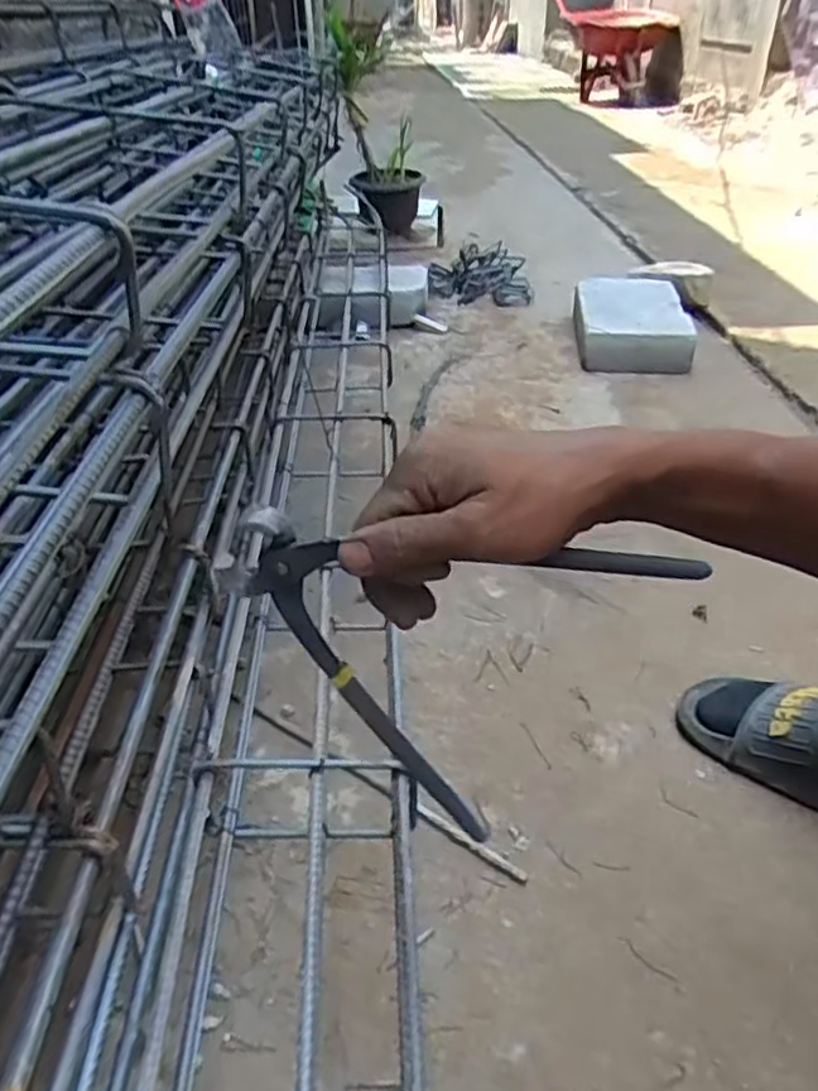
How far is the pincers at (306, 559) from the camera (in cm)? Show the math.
Edge pixels: (215, 571), (711, 568)
True size ≈ 23.8 cm
Size in the image = √((711 − 215)² + (571 − 568)²) = 496 px
Focal length ≈ 780 px
Distance from the camera = focal length × true size ÷ size in the image = 780 × 23.8 ÷ 496 = 37.4 cm
